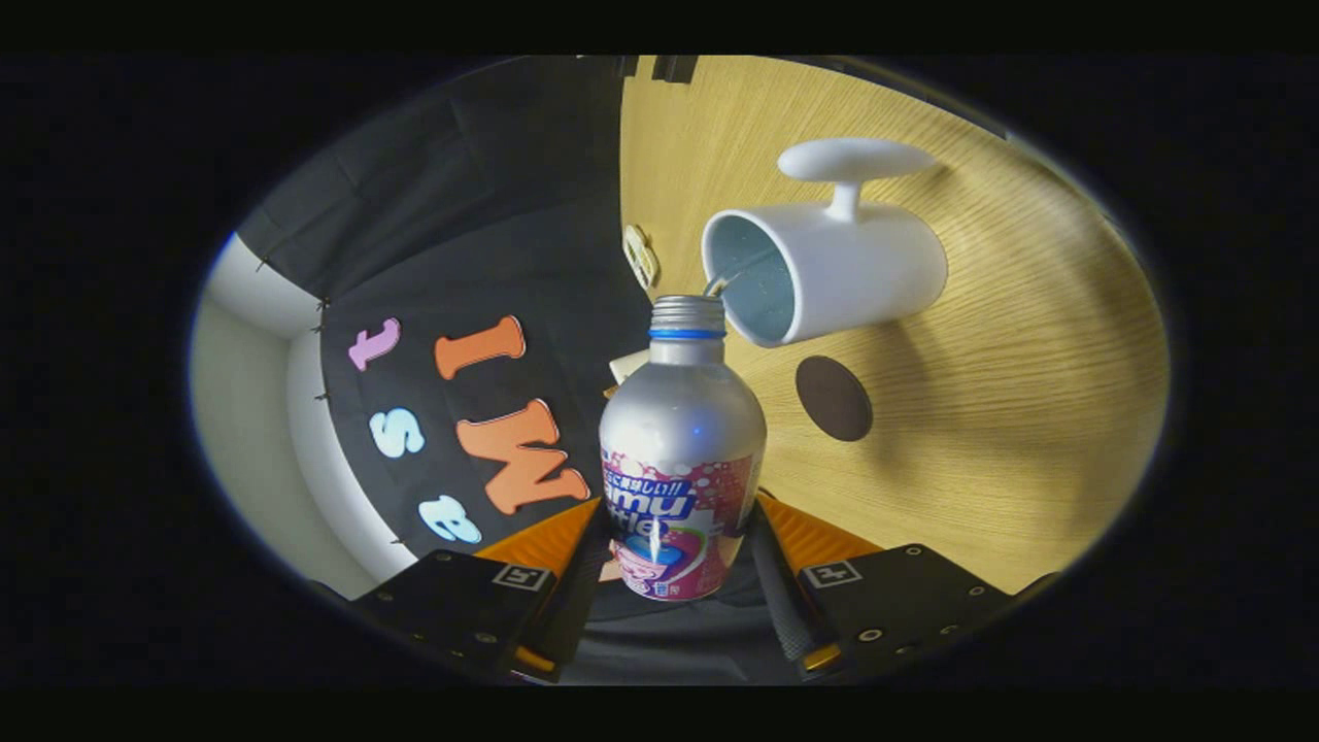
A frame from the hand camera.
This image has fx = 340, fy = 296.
### width of the silver bottle more than 0.12 metres? Answer yes or no.
No

### Toward the small dark round coaster at (831, 393) in the image: is the white cup moved up or down?
Down

### hey, quick one: if someone slid the small dark round coaster at (831, 393) over to the white cup, would it be getting closer to the camera or farther from it?
Closer

### Starting from the silver bottle, which way in the image do you go to reach the white cup: up or down?
Up

### What depth direction, closer to the camera or farther from it, takes the silver bottle to the small dark round coaster at (831, 393)?
Farther

